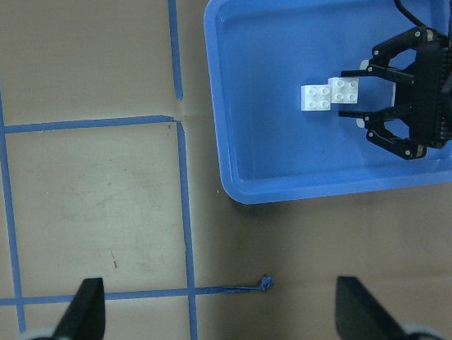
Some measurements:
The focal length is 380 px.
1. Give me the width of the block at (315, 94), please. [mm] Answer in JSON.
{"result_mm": 36}
